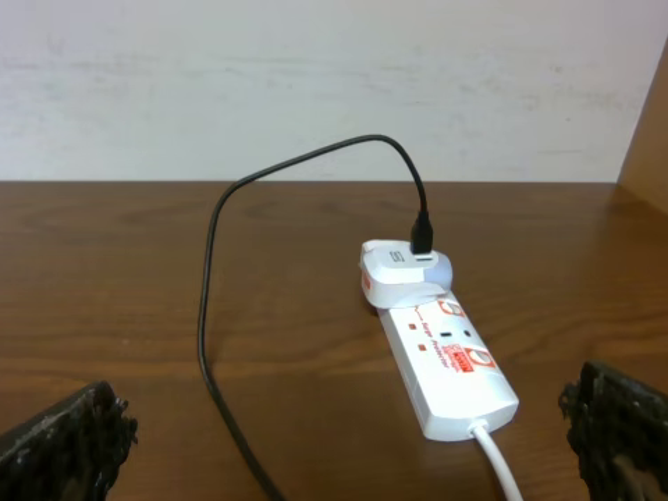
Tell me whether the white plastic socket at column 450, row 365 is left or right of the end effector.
Right

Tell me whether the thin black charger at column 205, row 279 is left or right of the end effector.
Left

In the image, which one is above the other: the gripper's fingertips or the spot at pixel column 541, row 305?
The spot at pixel column 541, row 305

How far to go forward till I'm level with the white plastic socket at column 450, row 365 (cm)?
17.2 cm

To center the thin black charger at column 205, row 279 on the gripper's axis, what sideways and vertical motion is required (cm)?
11.1 cm to the left; 11.3 cm down

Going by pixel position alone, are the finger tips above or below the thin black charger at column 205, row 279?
Below

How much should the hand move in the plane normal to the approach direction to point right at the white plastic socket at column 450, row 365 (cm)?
7.8 cm to the right; 12.6 cm down

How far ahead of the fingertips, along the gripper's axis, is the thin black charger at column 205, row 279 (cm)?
26.9 cm

